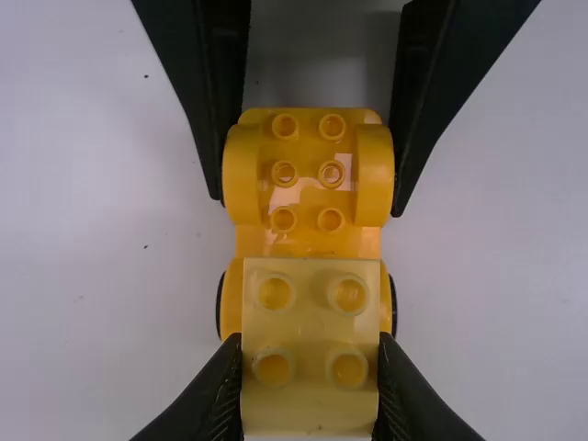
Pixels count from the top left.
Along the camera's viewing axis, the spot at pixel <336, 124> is 11.9 centimeters out.
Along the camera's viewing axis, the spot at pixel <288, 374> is 8.2 centimeters out.
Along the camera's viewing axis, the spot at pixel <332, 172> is 11.6 centimeters out.
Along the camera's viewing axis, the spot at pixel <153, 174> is 14.7 centimeters out.
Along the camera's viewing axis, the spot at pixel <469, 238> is 14.4 centimeters out.
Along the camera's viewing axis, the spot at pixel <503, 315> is 14.4 centimeters out.
